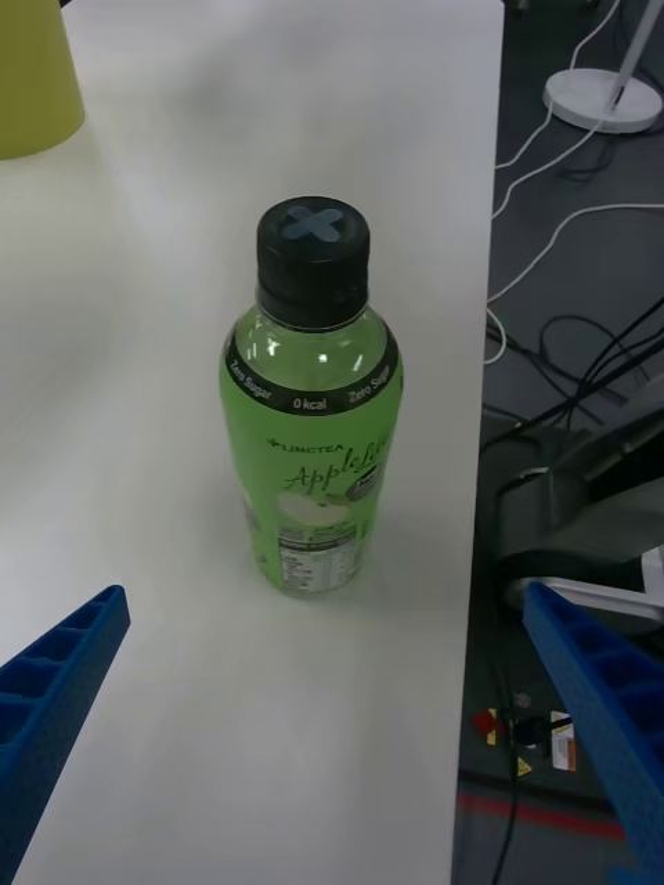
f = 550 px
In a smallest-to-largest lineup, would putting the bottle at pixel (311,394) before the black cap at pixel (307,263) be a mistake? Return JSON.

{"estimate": "yes"}

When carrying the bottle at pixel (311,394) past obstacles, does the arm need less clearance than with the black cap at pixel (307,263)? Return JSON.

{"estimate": "no"}

